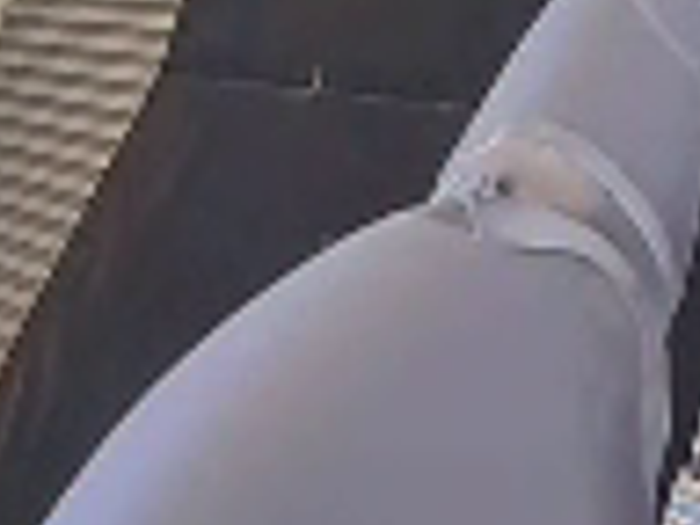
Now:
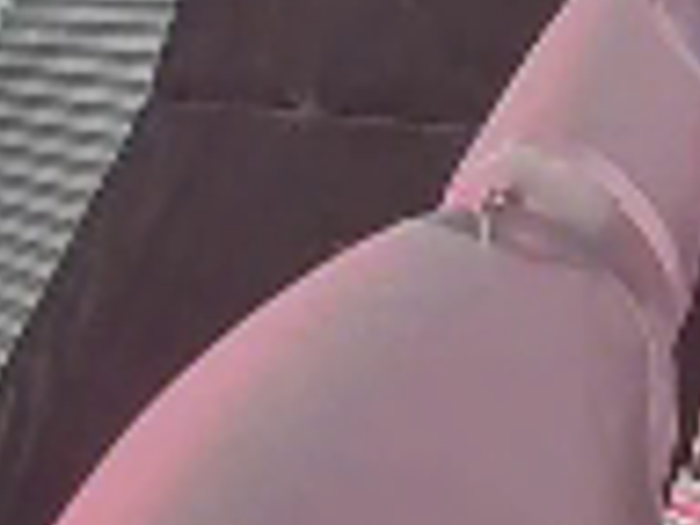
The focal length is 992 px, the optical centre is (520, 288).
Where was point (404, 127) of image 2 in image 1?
[411, 108]
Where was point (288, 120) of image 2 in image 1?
[300, 97]
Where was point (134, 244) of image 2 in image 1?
[146, 218]
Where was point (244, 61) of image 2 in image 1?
[256, 38]
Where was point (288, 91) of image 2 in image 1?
[300, 68]
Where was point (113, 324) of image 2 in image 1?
[124, 298]
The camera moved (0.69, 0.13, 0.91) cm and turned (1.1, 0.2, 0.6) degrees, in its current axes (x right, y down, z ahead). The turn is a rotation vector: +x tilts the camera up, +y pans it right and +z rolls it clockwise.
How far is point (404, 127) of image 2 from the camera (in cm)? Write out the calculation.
In image 1: (411, 108)
Lens distortion: too large to triangulate
Depth ≈ 101.1 cm
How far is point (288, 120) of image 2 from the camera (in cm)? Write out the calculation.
In image 1: (300, 97)
Lens distortion: too large to triangulate
Depth ≈ 109.1 cm
